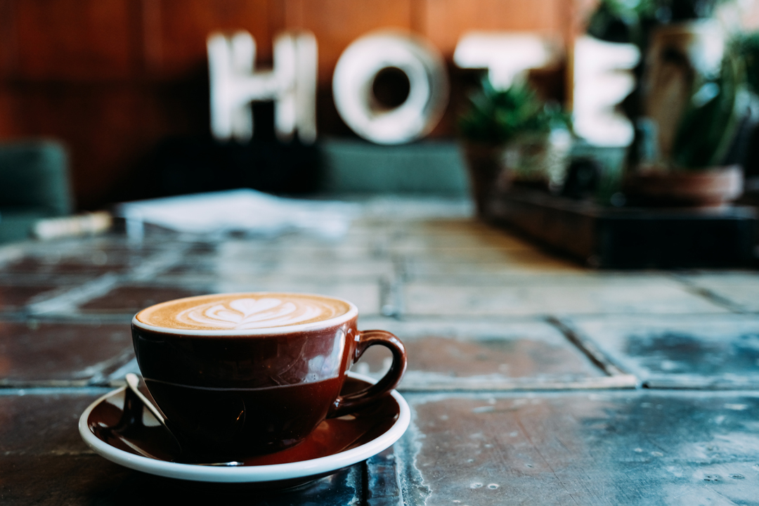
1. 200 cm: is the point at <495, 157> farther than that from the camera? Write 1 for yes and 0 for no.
0
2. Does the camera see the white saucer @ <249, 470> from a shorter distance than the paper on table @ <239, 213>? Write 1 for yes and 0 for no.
1
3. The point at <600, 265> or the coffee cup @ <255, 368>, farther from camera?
the point at <600, 265>
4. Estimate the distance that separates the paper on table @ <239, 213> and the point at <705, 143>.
68 cm
